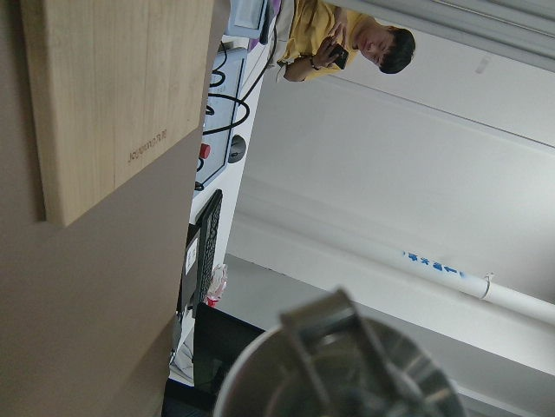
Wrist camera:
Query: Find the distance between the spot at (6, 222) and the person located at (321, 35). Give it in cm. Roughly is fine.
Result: 187 cm
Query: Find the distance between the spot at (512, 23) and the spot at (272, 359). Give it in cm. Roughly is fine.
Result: 40 cm
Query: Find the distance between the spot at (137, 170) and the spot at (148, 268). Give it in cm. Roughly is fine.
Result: 21 cm
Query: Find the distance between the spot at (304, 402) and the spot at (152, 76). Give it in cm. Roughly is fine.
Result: 29 cm
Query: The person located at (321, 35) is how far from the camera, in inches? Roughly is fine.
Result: 75 in
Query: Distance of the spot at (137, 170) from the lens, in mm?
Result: 390 mm
